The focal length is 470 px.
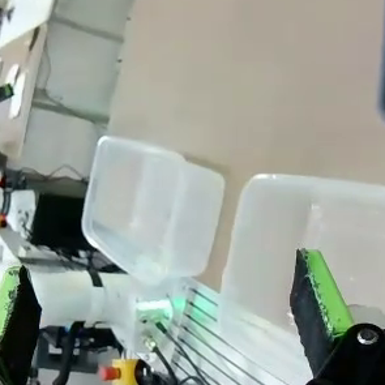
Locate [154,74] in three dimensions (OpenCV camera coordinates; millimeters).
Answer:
(-79, -250, 990)

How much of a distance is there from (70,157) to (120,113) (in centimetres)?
227.7

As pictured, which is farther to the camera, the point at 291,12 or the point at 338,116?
the point at 291,12

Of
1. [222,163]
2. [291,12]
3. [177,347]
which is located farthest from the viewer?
[177,347]

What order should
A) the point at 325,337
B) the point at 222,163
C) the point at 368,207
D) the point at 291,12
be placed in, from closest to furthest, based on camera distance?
the point at 325,337 < the point at 368,207 < the point at 291,12 < the point at 222,163

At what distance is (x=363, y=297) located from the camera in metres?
0.513

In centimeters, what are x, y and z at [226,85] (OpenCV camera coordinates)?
(5.8, -17.8, 77.8)

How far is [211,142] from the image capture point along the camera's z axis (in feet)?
2.590

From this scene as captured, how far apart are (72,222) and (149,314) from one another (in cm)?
113.6

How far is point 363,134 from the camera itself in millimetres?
543

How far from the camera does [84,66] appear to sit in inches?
133.78

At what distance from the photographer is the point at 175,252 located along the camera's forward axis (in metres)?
0.738

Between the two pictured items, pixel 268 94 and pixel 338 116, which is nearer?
pixel 338 116

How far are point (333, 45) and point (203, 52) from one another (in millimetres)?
308

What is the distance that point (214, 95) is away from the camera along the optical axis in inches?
31.55

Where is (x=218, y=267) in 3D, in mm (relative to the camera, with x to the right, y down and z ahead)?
(42, 117, 738)

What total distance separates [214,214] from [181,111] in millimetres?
231

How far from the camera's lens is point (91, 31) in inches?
132.86

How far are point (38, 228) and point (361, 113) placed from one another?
66.91 inches

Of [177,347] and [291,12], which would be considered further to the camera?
[177,347]

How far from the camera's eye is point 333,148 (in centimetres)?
57.9

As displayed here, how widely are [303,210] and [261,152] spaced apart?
0.403ft

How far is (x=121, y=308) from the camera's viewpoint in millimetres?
1015
